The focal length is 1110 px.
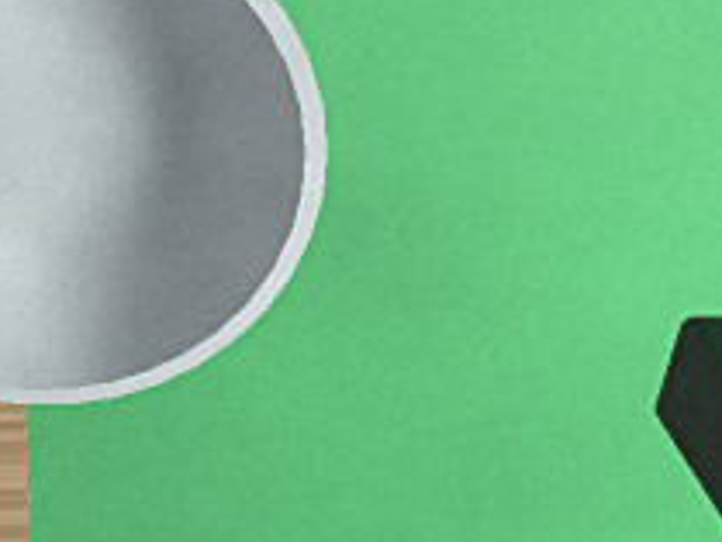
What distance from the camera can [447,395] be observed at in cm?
21.5

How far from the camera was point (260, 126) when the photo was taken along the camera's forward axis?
165 millimetres

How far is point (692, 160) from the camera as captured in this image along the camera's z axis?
198 mm

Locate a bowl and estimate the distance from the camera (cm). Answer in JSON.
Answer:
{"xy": [32, 139], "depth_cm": 16.8}

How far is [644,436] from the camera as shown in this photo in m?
0.23

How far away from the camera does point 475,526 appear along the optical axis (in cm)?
23.5

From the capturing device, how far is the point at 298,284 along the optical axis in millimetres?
196

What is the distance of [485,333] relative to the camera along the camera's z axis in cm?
20.9
